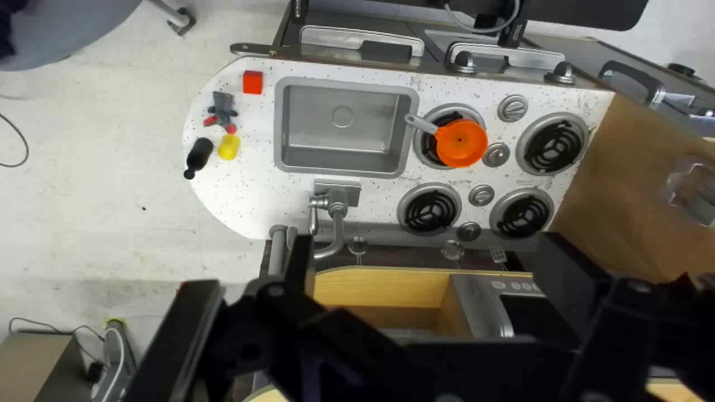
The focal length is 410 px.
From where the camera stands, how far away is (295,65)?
674 mm

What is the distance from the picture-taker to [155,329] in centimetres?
188.4

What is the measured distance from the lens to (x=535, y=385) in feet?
0.276

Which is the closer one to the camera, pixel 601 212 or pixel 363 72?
pixel 363 72

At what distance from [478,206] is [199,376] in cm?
84.7

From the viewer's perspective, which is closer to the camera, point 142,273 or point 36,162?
point 36,162

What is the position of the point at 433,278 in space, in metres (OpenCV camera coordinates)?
(0.142, 0.144, 0.760)

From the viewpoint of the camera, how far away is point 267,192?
2.792ft

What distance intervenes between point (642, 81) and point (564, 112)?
15.9 cm

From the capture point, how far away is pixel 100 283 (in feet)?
5.600

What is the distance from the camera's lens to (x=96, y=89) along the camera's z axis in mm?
1241

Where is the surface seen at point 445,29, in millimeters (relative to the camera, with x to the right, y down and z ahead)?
(211, -411, 978)

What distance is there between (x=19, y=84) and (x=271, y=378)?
5.032 feet

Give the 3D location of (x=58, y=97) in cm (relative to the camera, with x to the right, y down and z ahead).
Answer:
(-90.8, -31.6, 125.2)

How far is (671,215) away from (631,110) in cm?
20.0

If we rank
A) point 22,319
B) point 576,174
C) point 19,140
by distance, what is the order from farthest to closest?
1. point 22,319
2. point 19,140
3. point 576,174

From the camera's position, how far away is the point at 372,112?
785mm

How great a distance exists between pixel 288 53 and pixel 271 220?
1.189ft

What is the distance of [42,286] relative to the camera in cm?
169.9

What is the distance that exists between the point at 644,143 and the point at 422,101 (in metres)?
0.367

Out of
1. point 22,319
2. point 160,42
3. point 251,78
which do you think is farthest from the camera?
point 22,319

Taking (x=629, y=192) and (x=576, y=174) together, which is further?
(x=576, y=174)

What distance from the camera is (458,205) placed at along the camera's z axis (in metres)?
0.871
